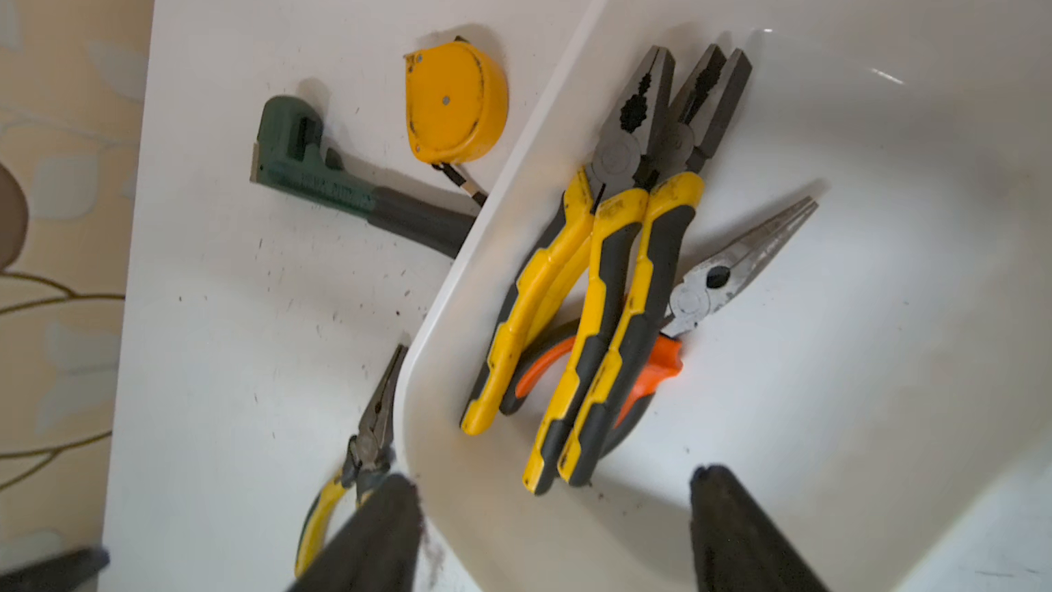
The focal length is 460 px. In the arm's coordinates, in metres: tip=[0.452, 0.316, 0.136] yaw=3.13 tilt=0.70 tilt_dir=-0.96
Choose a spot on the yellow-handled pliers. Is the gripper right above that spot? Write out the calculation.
Yellow-handled pliers: at (366, 465)
Going straight down, the gripper lands at: (668, 387)
Offset right in the image ~ -0.175 m
Offset up in the image ~ -0.059 m
Image right, in the arm's axes = (cos(yaw), sin(yaw)) = (cos(3.13), sin(3.13)) = (-1.000, 0.012)
Image up, in the arm's axes = (-sin(yaw), cos(yaw)) = (-0.012, -1.000)
Move = offset right * image right + offset up * image up = -0.175 * (-1.000, 0.012) + (-0.059) * (-0.012, -1.000) = (0.176, 0.057) m
New position = tip + move = (0.452, 0.316) + (0.176, 0.057) = (0.628, 0.373) m
Distance to move = sqrt(0.176**2 + 0.057**2) = 0.185 m
Lined up (within 0.02 m)? 0.185 >= 0.02, so no
